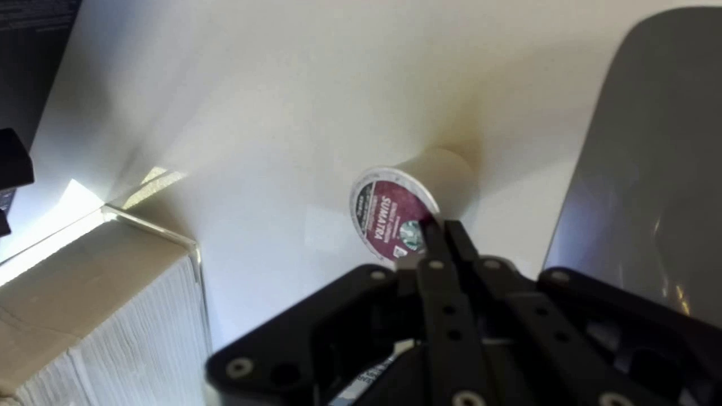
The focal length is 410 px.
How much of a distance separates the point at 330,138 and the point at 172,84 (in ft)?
0.356

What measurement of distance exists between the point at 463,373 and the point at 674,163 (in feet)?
0.488

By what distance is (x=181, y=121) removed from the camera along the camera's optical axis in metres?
0.263

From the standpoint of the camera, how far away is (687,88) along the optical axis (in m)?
0.154

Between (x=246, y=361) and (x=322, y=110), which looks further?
(x=322, y=110)

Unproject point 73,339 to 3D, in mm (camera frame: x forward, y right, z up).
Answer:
(235, -165, -77)

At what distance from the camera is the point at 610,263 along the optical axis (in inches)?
7.78

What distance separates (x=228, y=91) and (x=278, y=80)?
0.118 feet

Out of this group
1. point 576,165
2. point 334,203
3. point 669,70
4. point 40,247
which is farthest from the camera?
point 40,247

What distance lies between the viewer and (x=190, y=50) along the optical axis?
0.234m

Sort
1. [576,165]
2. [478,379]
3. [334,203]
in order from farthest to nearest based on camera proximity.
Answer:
[334,203] → [576,165] → [478,379]

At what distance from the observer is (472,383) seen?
7.3cm

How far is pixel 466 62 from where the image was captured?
0.180m

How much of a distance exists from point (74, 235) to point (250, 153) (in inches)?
6.29

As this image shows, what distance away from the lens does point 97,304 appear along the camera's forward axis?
255mm

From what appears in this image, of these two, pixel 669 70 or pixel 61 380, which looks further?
pixel 61 380

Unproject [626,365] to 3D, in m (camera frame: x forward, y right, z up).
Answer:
(0.103, 0.065, -0.040)

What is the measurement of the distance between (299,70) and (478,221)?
0.397ft

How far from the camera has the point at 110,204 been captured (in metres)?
0.335

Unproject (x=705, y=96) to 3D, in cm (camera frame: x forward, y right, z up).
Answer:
(15.3, 12.6, 4.0)

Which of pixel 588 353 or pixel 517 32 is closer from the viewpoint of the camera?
pixel 588 353

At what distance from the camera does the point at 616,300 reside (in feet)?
0.357

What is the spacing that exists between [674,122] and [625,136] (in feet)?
0.054
